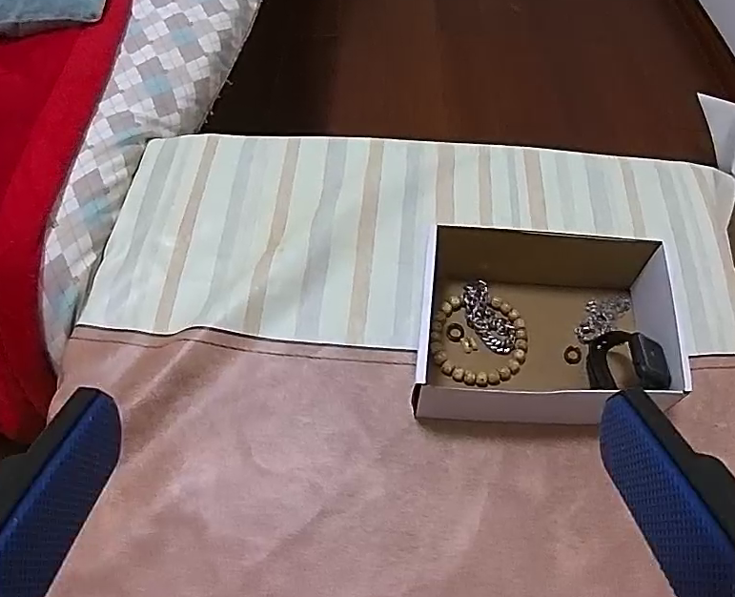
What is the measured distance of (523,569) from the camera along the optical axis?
0.356 metres

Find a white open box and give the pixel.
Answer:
[506,406]

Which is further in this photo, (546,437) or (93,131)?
(93,131)

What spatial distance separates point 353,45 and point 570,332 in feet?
3.503

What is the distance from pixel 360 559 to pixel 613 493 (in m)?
0.181

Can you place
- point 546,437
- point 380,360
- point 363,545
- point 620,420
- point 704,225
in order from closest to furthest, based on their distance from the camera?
point 620,420
point 363,545
point 546,437
point 380,360
point 704,225

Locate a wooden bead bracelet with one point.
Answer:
(460, 335)

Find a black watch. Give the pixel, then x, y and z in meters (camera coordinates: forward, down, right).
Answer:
[643, 358], at (0.353, 0.043, 0.180)

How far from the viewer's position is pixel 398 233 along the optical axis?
0.486 m

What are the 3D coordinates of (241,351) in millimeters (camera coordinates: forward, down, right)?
(436, 41, -95)

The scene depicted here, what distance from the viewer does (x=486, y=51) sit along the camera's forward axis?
127.2 cm

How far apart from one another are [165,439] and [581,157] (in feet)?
1.443

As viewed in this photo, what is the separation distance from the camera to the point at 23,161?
460mm

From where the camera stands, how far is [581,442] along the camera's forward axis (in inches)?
15.62

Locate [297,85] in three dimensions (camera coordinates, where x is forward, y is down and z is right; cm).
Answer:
(121.8, -46.5, -15.3)

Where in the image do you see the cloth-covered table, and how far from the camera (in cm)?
(316, 528), 37.5 cm

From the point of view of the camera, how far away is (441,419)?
41.0 centimetres

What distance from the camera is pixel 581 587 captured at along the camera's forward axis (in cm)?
34.6

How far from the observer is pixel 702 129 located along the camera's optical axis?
1146 mm

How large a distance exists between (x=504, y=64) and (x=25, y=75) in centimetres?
104.6

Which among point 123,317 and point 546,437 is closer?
point 546,437
